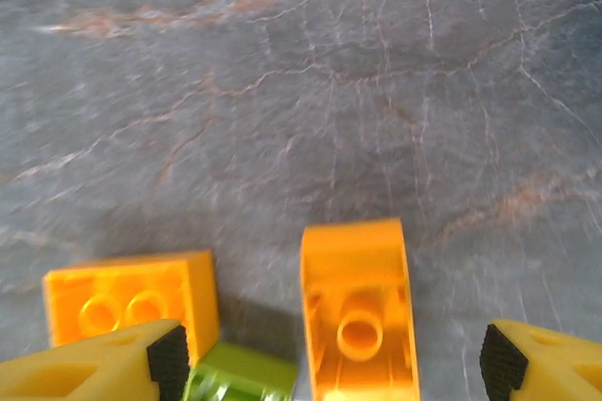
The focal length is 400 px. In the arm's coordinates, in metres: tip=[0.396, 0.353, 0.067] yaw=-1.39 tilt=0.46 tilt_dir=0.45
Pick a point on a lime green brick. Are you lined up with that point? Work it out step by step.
Lime green brick: at (238, 390)
Where the gripper would land: (345, 304)
Gap right in the image ≈ -0.034 m
Gap up in the image ≈ -0.028 m
Image right, in the arm's axes = (cos(yaw), sin(yaw)) = (cos(-1.39), sin(-1.39)) = (0.180, -0.984)
Image up, in the arm's axes = (-sin(yaw), cos(yaw)) = (0.984, 0.180)
Move = gap right × image right + gap up × image up = -0.034 × (0.180, -0.984) + (-0.028) × (0.984, 0.180) = (-0.034, 0.028) m
Target = tip + move = (0.396, 0.353) + (-0.034, 0.028) = (0.362, 0.381) m
Length of the move = √((-0.034)² + 0.028²) = 0.044 m
Lined up (within 0.02 m)? 0.044 ≥ 0.02, so no
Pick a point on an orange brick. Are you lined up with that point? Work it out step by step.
Orange brick: at (96, 297)
Where the gripper would land: (345, 304)
Gap right in the image ≈ -0.078 m
Gap up in the image ≈ -0.001 m
Image right, in the arm's axes = (cos(yaw), sin(yaw)) = (cos(-1.39), sin(-1.39)) = (0.180, -0.984)
Image up, in the arm's axes = (-sin(yaw), cos(yaw)) = (0.984, 0.180)
Move = gap right × image right + gap up × image up = -0.078 × (0.180, -0.984) + (-0.001) × (0.984, 0.180) = (-0.015, 0.077) m
Target = tip + move = (0.396, 0.353) + (-0.015, 0.077) = (0.381, 0.430) m
Length of the move = √((-0.015)² + 0.077²) = 0.078 m
Lined up (within 0.02 m)? 0.078 ≥ 0.02, so no
